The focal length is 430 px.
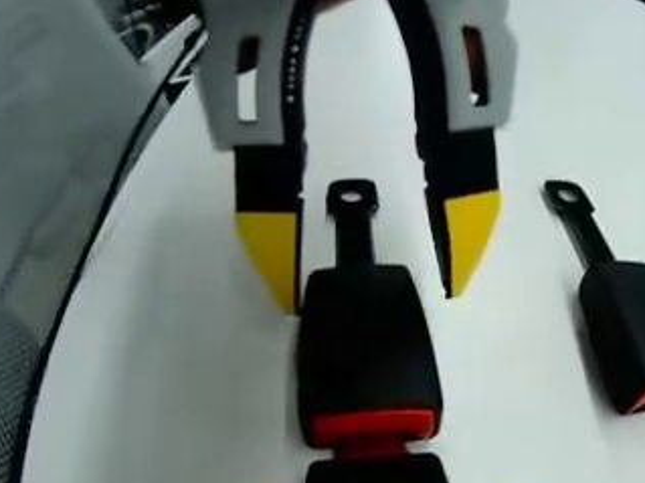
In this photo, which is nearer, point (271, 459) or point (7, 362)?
point (271, 459)

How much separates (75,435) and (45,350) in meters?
0.068

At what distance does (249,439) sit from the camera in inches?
5.99

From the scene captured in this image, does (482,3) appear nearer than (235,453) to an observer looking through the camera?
Yes

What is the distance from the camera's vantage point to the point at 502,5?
0.352 feet

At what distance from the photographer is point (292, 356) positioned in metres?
0.177

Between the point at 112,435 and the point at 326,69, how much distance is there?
13.68 inches

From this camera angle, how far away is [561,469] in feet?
0.420

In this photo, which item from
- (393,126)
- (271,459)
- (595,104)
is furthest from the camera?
(595,104)

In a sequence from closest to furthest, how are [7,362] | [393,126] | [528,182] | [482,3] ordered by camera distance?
[482,3]
[7,362]
[528,182]
[393,126]

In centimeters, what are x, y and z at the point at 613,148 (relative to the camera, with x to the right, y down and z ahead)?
(22.6, -8.5, 27.9)

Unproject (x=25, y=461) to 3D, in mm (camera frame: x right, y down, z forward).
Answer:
(-148, 95, 148)

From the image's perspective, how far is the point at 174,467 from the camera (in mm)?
145

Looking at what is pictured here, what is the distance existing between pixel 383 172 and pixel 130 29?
74.19 inches

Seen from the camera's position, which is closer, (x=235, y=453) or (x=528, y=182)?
(x=235, y=453)

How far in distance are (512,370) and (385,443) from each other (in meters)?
0.068

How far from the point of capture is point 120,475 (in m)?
0.144

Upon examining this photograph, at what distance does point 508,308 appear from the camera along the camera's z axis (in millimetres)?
183

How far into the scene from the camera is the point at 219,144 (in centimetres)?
12.8

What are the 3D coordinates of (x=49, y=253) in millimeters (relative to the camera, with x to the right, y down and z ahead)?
(-173, 0, 232)

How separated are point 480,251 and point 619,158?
22.3cm

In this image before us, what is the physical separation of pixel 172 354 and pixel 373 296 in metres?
0.096

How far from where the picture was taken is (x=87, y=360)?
0.607 ft
